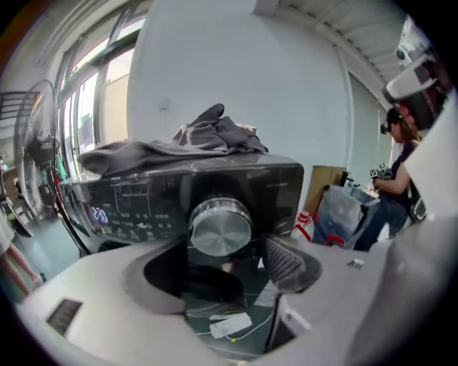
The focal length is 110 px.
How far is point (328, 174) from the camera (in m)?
0.935
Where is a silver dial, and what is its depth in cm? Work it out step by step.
Position in the image: (220, 227)
Opposite edges: (189, 229), (252, 224)
Span in pixels = √((252 − 189)² + (229 − 224)²) = 63 px
Physical span ≈ 5.1 cm
Depth = focal length × physical span / span in pixels = 110 × 5.1 / 63 = 8.9 cm
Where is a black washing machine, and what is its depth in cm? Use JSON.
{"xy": [142, 201], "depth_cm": 8.4}
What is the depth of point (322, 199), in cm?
96.3
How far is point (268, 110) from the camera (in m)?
0.731
